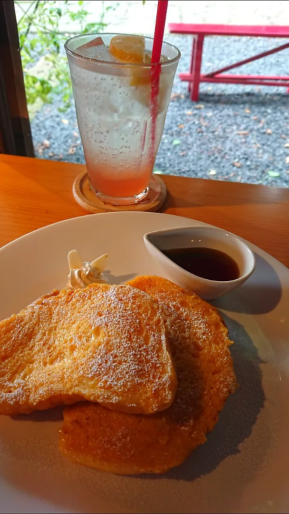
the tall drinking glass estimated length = 14 centimeters
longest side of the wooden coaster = 8 centimeters
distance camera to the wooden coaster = 47 centimeters
